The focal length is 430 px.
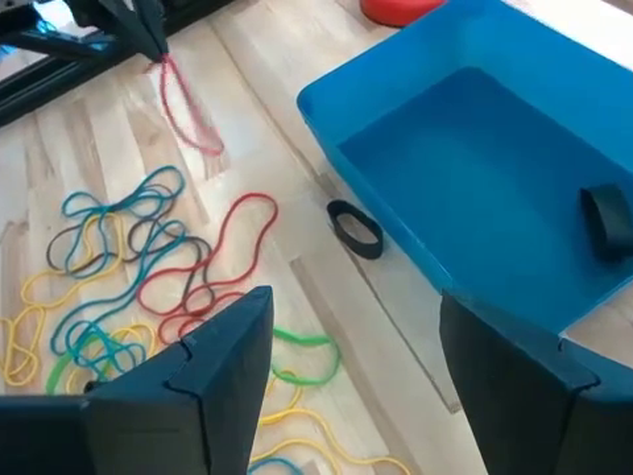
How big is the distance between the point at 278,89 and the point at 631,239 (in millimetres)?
345

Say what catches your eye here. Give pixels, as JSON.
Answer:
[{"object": "red band", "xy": [185, 103]}]

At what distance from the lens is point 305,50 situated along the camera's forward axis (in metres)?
0.48

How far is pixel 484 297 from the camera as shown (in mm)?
288

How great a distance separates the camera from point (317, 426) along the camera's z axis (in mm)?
277

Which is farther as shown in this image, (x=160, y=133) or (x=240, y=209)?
(x=160, y=133)

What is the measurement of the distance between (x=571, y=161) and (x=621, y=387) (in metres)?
0.31

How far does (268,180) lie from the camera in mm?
396

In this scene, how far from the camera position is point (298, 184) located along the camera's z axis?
384mm

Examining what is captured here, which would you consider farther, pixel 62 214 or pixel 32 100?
pixel 32 100

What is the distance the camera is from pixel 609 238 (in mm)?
268

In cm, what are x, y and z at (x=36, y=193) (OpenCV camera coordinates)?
(-30.8, -4.9, 47.5)

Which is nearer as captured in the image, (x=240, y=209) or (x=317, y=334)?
(x=317, y=334)

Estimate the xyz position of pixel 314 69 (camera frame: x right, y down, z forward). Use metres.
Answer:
(-0.002, -0.180, 0.460)

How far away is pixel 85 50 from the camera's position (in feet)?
1.79

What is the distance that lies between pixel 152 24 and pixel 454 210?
259mm

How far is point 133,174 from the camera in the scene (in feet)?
1.47

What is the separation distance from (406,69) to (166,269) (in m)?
0.27
